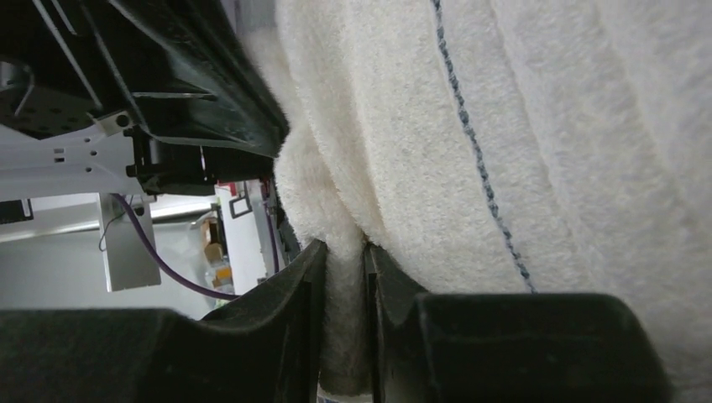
quick q: pixel (341, 289) under 3 in from the cam? Yes or no? -> No.
From the camera, how far is pixel (64, 111)? -> 9.9 in.
How do pixel (471, 270) and pixel (81, 118) compare, which is closer to the camera? -> Pixel (471, 270).
Judging from the image, how far is pixel (341, 289) from pixel (471, 270)? -> 1.9 in.
How far does pixel (411, 109) sit from pixel (64, 111)? -> 10.2 in.
Depth ordering question: pixel (125, 95) in front of pixel (5, 265) relative to the camera? Yes or no? -> Yes.
